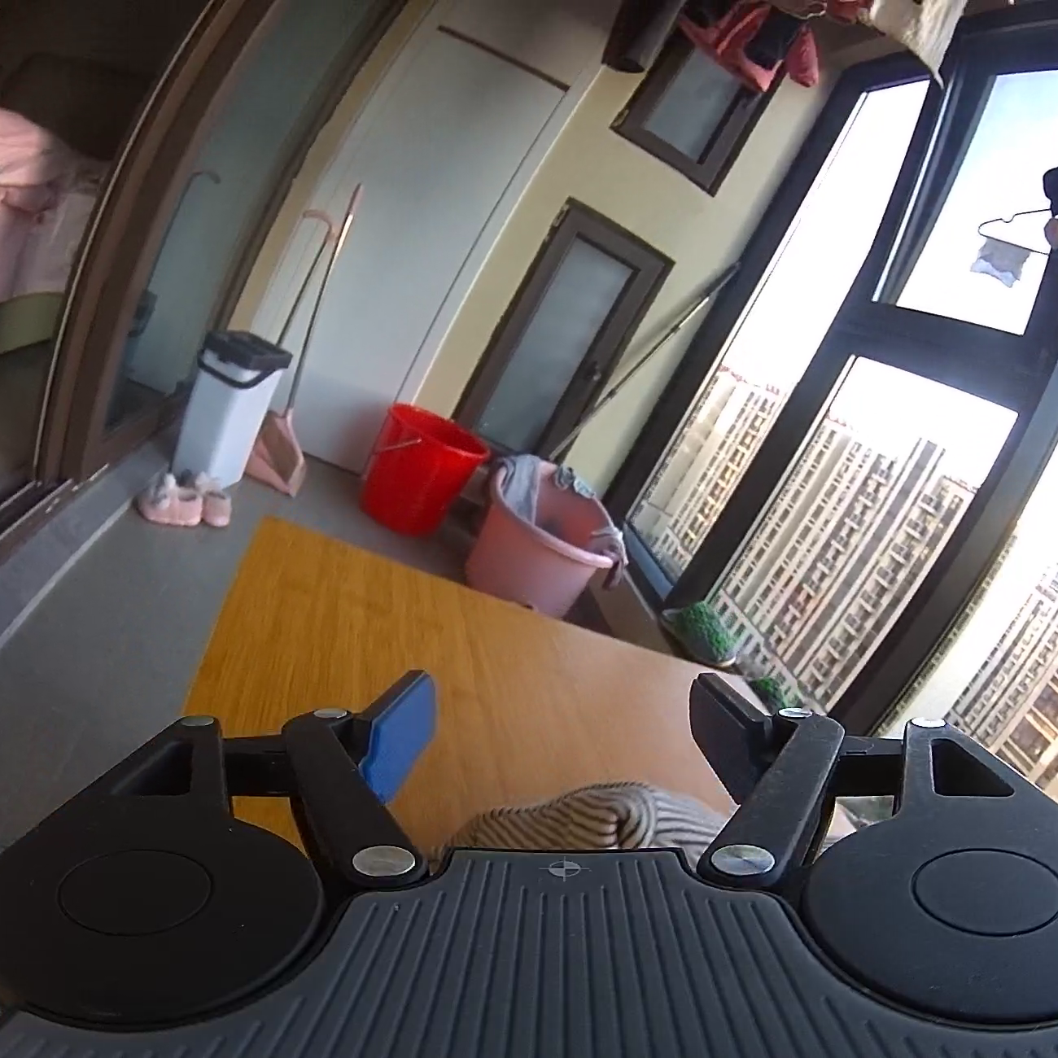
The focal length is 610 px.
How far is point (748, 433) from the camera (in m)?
1.781
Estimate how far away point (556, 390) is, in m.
2.090
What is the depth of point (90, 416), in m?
0.918
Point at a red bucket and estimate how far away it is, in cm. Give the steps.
Location: (421, 465)
Opposite edges: (372, 451), (457, 493)
Span in the image = √((457 - 372)² + (493 - 451)²) = 95 px
Real span ≈ 29.3 cm
Depth = focal length × real span / span in the image = 610 × 29.3 / 95 = 188.1 cm
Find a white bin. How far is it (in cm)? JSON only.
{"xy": [241, 365], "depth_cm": 125.7}
